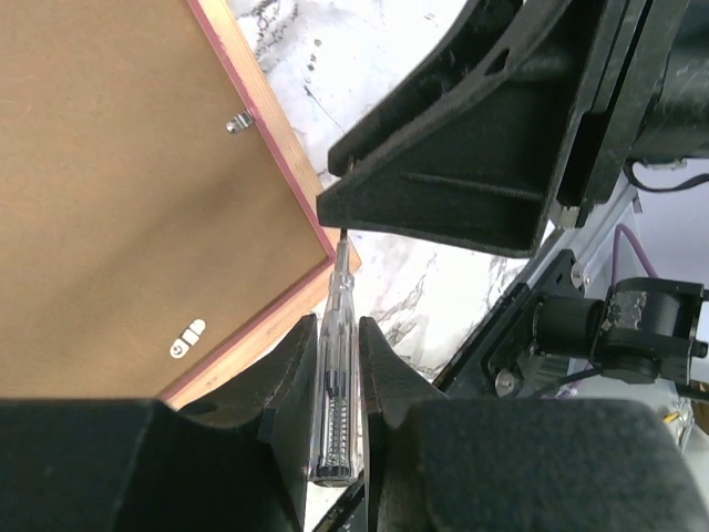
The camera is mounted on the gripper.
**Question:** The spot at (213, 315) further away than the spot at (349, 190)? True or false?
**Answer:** true

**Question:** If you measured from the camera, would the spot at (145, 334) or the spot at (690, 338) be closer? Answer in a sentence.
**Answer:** Measured from the camera, the closer of the spot at (145, 334) and the spot at (690, 338) is the spot at (145, 334).

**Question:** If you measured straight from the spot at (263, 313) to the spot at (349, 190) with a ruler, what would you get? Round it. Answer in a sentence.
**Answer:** The spot at (263, 313) and the spot at (349, 190) are 13cm apart.

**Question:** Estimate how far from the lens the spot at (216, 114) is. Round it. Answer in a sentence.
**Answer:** The range from the camera to the spot at (216, 114) is 24cm.

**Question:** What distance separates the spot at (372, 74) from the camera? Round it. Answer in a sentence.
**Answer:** The z-distance from the camera to the spot at (372, 74) is 32cm.

